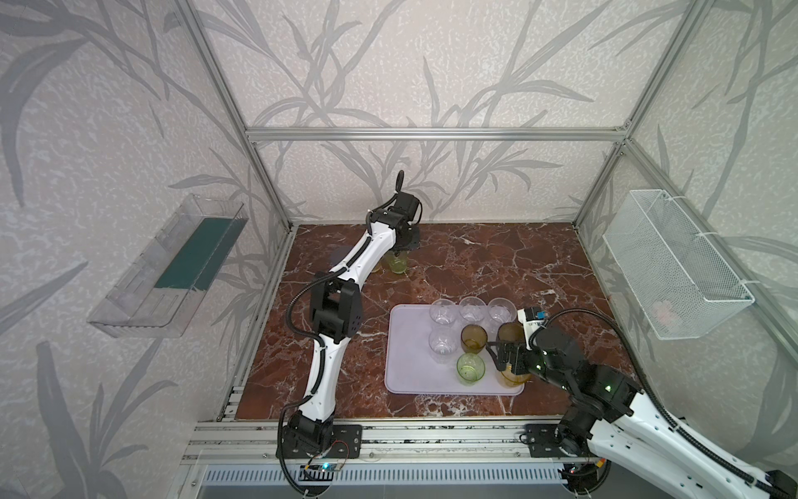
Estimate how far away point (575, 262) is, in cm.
112.5
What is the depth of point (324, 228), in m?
1.225
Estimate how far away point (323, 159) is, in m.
1.061
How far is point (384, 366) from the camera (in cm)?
86.7
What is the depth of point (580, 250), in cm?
116.1
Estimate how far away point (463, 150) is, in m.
1.044
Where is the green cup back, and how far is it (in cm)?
(471, 366), 86.5 cm
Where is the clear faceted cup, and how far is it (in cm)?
(503, 310), 94.0 cm
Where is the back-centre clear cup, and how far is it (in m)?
(472, 309), 0.940 m
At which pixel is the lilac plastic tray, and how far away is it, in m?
(423, 351), 0.900 m
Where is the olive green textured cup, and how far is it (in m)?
(473, 339), 0.906 m
